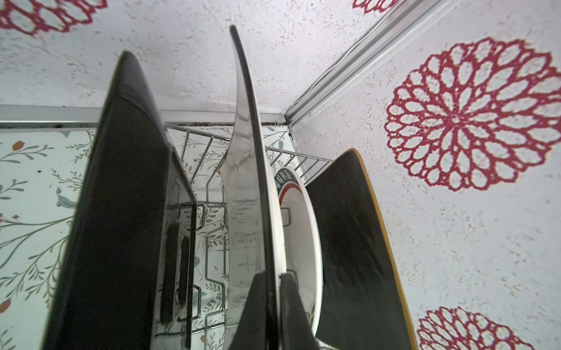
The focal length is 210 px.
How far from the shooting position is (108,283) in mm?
76

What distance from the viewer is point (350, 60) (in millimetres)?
398

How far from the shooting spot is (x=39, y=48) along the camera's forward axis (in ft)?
0.673

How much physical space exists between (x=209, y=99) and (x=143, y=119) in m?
0.301

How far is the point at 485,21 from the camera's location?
28.5 centimetres

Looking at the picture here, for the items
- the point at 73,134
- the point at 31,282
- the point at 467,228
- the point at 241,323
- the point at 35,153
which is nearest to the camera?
the point at 241,323

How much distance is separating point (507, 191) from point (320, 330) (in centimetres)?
32.2

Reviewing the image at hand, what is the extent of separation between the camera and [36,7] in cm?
17.6

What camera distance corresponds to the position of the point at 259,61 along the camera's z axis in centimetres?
34.1

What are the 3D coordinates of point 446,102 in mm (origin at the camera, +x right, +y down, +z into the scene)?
(264, -108, 331)

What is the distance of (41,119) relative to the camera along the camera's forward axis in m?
0.243

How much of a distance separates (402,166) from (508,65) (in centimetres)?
18.3

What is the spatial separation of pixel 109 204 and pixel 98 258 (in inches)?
0.75

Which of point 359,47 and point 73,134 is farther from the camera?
point 359,47

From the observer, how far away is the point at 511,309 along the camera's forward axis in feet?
1.034

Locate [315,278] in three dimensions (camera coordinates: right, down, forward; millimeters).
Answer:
(31, 86, 186)

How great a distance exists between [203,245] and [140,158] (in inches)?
9.13

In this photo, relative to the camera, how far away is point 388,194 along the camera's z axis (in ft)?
1.372

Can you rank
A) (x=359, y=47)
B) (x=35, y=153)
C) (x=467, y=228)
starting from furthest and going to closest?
(x=359, y=47) > (x=467, y=228) > (x=35, y=153)

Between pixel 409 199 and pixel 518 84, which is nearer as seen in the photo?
pixel 518 84

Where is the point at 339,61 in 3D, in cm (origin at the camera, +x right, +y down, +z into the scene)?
(11.9, -21.8, 41.5)

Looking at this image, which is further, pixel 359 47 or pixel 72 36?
pixel 359 47
